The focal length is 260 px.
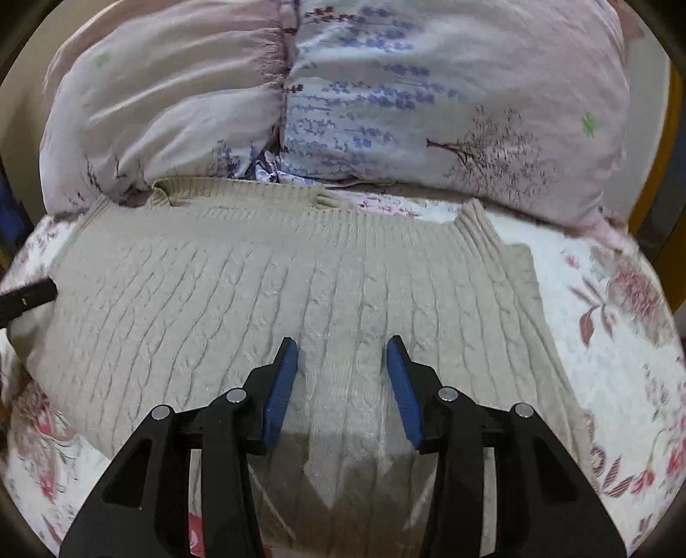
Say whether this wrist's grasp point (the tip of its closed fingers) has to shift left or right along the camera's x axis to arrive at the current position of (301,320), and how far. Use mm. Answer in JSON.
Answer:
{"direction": "left", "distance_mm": 21}

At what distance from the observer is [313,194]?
0.729ft

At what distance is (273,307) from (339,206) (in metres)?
0.112

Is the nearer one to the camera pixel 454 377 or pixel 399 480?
pixel 399 480

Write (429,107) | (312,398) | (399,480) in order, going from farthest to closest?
(429,107) → (312,398) → (399,480)

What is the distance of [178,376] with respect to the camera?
9.7 cm

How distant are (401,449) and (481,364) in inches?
2.10

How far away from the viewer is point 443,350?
112mm

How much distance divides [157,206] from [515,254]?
0.325 meters

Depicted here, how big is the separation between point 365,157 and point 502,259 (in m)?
0.149

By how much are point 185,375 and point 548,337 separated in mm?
181

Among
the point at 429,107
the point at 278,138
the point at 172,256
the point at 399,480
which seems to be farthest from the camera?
the point at 278,138

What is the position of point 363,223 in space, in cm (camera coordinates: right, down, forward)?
(1.5, -4.1, 19.0)

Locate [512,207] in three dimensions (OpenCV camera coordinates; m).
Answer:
(0.182, -0.079, 0.235)

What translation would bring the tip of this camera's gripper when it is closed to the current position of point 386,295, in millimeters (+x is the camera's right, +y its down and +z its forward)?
(21, -29, 6)

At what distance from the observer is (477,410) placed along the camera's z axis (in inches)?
2.54

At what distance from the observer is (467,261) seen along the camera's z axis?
0.157m

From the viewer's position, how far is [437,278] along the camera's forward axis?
14.6 centimetres

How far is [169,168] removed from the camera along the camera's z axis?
0.678 ft

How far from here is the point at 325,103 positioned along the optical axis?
0.657 ft

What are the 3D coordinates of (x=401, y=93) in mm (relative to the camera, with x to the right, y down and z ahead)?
(50, -158, 179)

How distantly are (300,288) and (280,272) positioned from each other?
1.7 cm

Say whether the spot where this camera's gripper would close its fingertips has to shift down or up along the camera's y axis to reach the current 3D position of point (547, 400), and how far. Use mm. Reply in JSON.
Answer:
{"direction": "down", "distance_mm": 20}

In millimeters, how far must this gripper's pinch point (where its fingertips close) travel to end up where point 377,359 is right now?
24

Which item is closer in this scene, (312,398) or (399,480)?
(399,480)

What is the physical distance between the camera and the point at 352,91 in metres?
0.189
